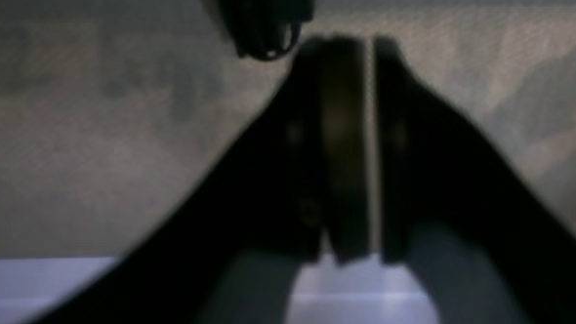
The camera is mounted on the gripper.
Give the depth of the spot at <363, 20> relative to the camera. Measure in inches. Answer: Maybe 27.7 inches.
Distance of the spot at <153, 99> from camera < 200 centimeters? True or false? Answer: true
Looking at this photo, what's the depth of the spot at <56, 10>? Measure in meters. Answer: Estimated at 0.728 meters.
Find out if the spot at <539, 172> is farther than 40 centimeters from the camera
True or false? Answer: true
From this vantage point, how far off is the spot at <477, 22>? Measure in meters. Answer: Roughly 0.687 meters from the viewpoint.
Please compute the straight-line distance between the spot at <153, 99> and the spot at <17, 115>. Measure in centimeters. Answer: Straight line: 21.6 centimeters.
